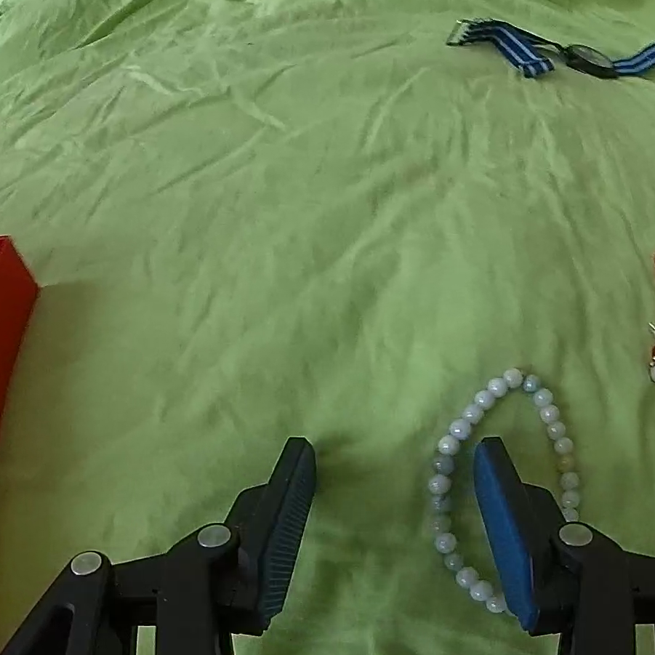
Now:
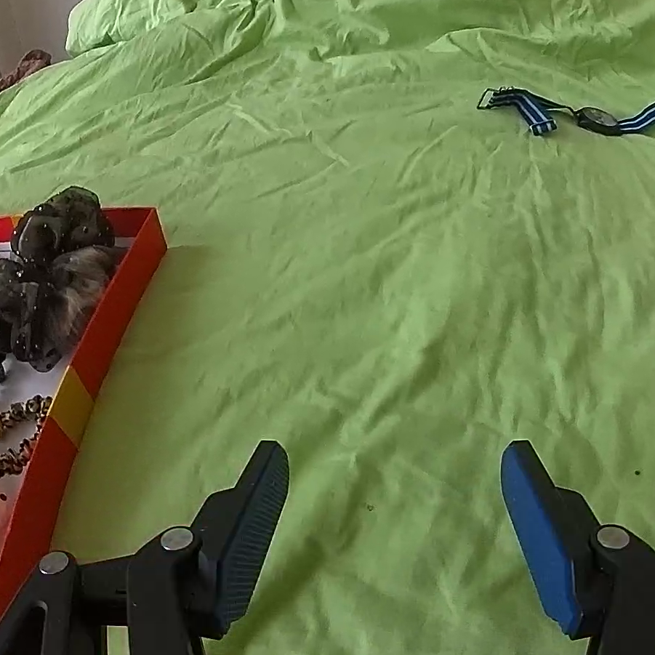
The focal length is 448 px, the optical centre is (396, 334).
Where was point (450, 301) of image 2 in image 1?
[474, 347]
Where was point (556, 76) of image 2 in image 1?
[534, 8]
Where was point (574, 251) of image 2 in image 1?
[614, 242]
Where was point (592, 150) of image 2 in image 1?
[597, 97]
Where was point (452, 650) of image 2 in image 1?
out of view
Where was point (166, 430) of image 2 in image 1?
hidden
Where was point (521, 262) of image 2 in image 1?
[558, 266]
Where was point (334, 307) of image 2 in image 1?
[293, 378]
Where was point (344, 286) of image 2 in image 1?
[303, 336]
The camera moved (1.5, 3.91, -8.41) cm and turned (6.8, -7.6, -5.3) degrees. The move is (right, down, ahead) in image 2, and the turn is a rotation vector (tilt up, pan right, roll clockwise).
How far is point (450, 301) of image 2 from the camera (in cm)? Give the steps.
In image 1: (474, 347)
Lens distortion: small
Without the rotation = (474, 347) rotated by (-6.8, 7.6, 5.3) degrees = (534, 412)
Shift in y = 412 - 301 = 111 px
Pixels from centre = 412 - 334 = 78 px
Depth = (focal length × move down - pixels from centre × move ahead) / shift = (448 × 3.91 - 78 × (-8.41)) / 111 = (1751.68 - (-655.98)) / 111 = 2407.66 / 111 = 21.7 cm
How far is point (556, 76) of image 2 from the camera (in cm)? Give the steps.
In image 1: (534, 8)
Lens distortion: too large to triangulate
Depth by eye ≈ 38.7 cm
